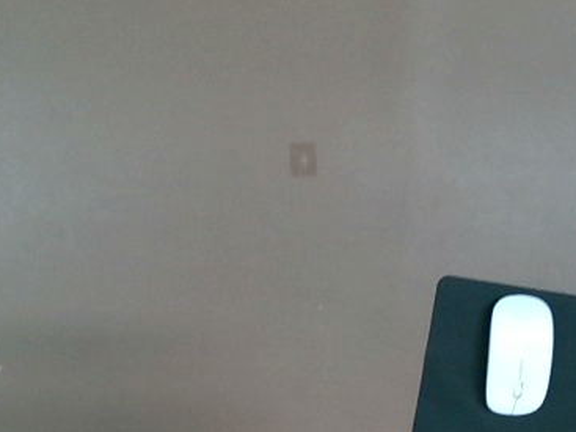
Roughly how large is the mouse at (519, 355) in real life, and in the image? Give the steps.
Real size ≈ 11.2 cm
Opposite edges: (515, 414), (524, 294)
Apparent size = √((524 − 515)² + (414 − 294)²) = 120 px
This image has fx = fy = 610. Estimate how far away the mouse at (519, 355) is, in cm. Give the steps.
Depth = focal length × real size / apparent size = 610 × 11.2 / 120 = 56.9 cm
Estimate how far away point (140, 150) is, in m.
0.556
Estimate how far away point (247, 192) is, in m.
0.560
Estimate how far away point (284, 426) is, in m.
0.581
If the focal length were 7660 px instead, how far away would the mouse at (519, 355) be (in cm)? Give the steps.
Depth = focal length × real size / apparent size = 7660 × 11.2 / 120 = 714.9 cm
